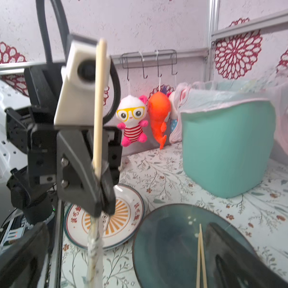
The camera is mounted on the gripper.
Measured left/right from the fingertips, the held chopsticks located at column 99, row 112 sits 1 inch left.
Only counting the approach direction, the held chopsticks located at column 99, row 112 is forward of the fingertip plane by 2 inches.
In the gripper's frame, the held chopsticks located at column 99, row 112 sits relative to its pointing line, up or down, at 2 inches up.
